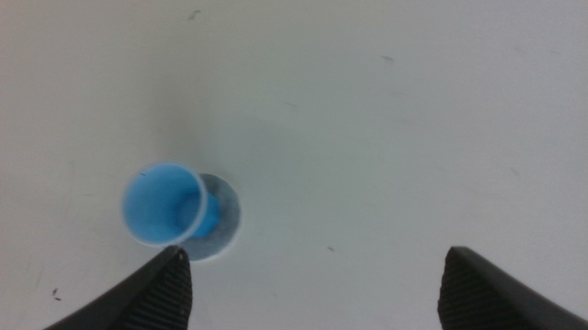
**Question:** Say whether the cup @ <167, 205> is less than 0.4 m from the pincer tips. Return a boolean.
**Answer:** true

